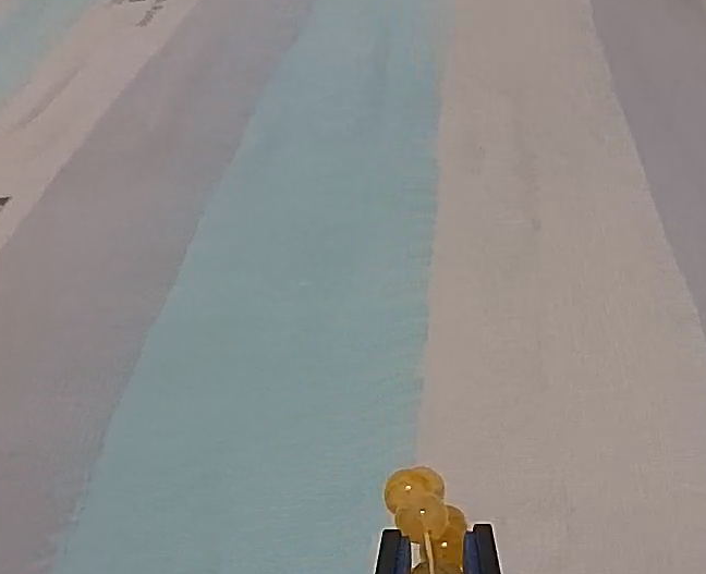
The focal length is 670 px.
At what distance from the camera does the spot at pixel <581, 252> appear? Answer: 37.8 cm
Need depth of the spot at pixel <265, 524> from the camera. Answer: 26.4 cm
Work out how far the spot at pixel <355, 236> is from the spot at pixel <682, 252>. Answer: 19.9 cm
Relative to the camera, is the spot at pixel <405, 219> farther off than the spot at pixel <92, 88>? Answer: no
Tell me the distance between the camera and the spot at pixel <598, 324>. Answer: 33.5 cm
Could you work out the distance between the spot at pixel <581, 252> and the spot at pixel <92, 88>? Answer: 48.4 cm
Could you estimate how far the spot at pixel <682, 252> is from the camera? Answer: 37.5 cm
